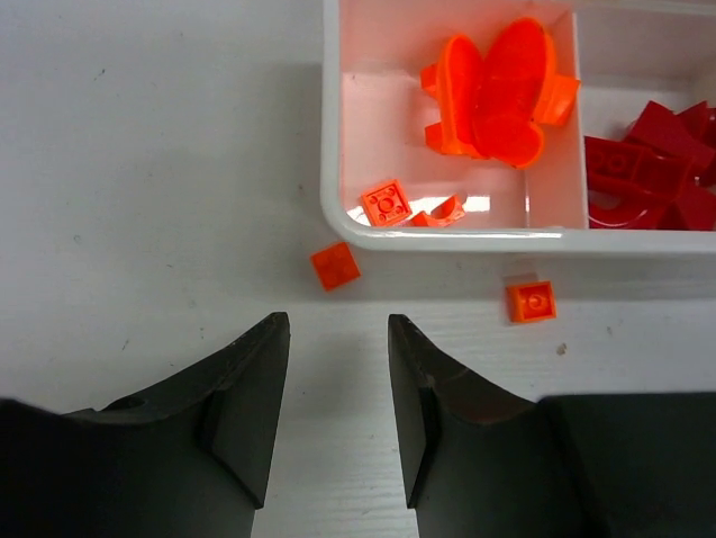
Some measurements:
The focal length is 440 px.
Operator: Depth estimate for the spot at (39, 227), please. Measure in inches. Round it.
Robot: 7 inches.
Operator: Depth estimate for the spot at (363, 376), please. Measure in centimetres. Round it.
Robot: 18 centimetres.
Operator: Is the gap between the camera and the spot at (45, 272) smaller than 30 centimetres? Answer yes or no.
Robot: Yes.
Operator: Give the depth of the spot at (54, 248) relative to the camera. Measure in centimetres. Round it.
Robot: 17 centimetres.
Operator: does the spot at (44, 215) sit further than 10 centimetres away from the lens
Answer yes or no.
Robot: Yes.
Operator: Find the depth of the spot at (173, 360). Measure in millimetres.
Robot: 170 millimetres.
